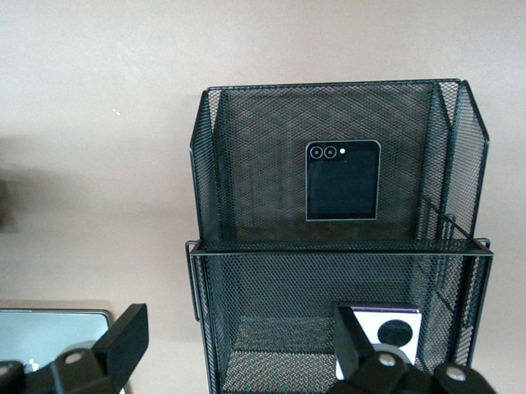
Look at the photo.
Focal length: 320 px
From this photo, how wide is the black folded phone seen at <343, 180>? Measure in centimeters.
7.0 centimeters
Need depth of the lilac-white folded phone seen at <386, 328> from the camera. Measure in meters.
0.291 meters
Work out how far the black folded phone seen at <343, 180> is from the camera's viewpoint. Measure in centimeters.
31.1 centimeters
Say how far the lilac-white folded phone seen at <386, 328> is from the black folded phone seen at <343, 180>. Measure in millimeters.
143 millimeters
